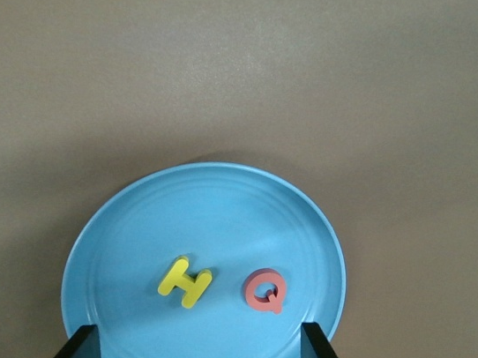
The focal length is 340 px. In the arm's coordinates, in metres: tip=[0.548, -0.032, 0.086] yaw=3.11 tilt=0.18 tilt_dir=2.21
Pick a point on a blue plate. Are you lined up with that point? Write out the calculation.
Blue plate: pixel (204, 212)
Where the gripper would land: (193, 255)
Gap right in the image: about 0.008 m
Gap up in the image: about 0.033 m
Image right, in the arm's axes = (cos(yaw), sin(yaw)) = (cos(3.11), sin(3.11)) = (-1.000, 0.032)
Image up, in the arm's axes = (-sin(yaw), cos(yaw)) = (-0.032, -1.000)
Move = gap right * image right + gap up * image up = 0.008 * (-1.000, 0.032) + 0.033 * (-0.032, -1.000) = (-0.009, -0.033) m
Target = tip + move = (0.548, -0.032) + (-0.009, -0.033) = (0.539, -0.065) m
Distance to move = sqrt((-0.009)^2 + (-0.033)^2) = 0.034 m
Lined up (within 0.02 m)? 0.034 >= 0.02, so no
